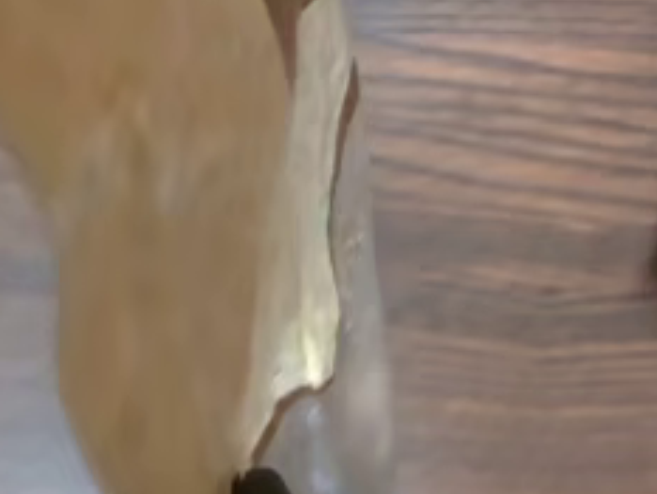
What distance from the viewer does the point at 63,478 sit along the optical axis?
0.28 m

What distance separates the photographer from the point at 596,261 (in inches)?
11.45

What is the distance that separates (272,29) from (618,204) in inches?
4.64

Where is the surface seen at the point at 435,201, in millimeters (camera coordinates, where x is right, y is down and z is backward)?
(31, -14, -279)

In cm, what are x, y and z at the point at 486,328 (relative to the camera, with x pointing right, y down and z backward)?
(4.7, 2.5, -29.0)

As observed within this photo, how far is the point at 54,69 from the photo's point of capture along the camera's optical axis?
255 millimetres

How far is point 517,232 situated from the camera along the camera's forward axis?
28.5 cm

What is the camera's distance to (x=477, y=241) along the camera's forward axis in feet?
0.93

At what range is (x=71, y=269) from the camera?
10.45 inches

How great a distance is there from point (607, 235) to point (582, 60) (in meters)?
0.05

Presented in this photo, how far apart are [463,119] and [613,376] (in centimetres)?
9.5

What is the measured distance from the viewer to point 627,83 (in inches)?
11.03

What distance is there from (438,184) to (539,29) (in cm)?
5.4

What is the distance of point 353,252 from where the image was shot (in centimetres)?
27.8

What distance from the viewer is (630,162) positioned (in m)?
0.29

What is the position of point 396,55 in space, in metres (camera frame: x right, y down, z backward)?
(0.019, -0.056, -0.267)

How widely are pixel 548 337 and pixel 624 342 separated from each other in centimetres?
2.5
